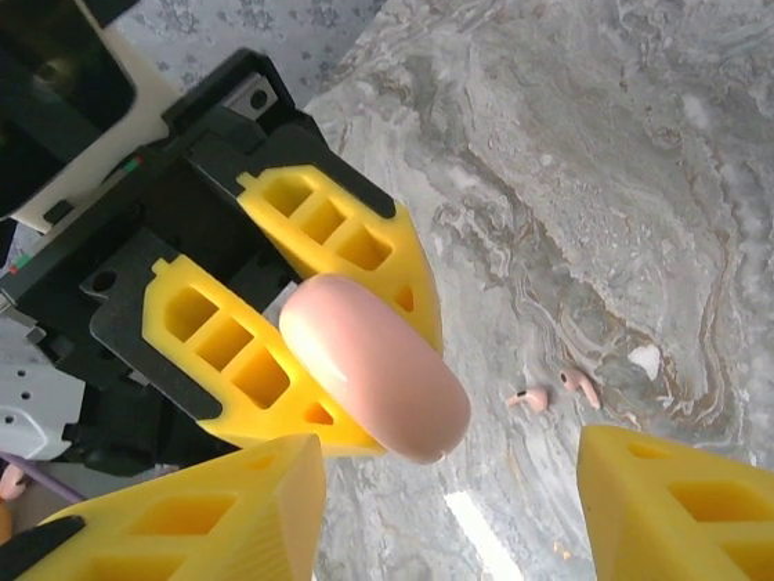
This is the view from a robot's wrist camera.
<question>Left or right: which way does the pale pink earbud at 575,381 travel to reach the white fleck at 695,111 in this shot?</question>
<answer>Right</answer>
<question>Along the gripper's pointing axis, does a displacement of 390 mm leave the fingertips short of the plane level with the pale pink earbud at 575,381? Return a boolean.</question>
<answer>False</answer>
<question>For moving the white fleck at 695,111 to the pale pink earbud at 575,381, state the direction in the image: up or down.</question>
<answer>Down</answer>
